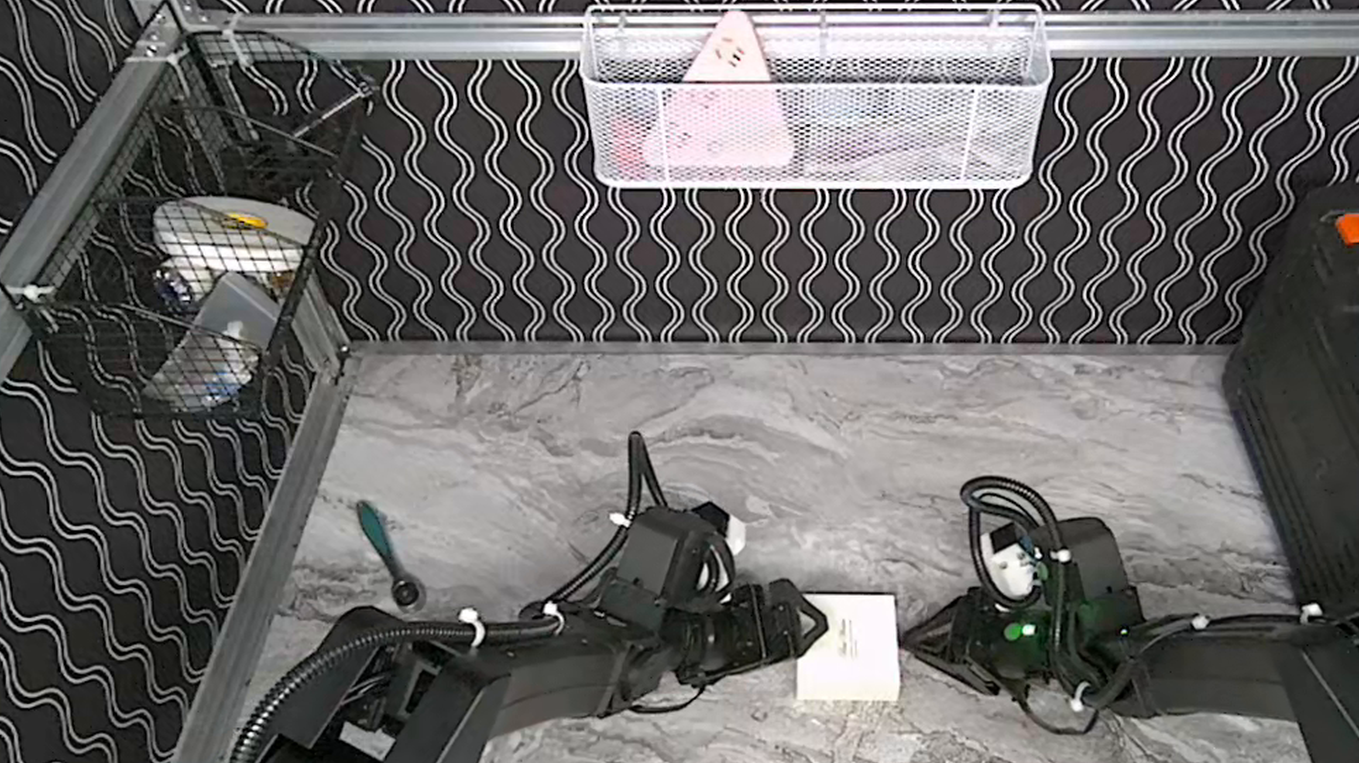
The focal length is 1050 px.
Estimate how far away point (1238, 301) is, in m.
1.220
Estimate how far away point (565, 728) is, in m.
0.935
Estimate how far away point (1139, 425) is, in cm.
116.9
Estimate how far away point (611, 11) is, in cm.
96.1
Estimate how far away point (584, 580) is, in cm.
78.2
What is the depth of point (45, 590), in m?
0.799
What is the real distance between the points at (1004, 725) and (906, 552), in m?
0.197
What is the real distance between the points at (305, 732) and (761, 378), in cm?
77.1
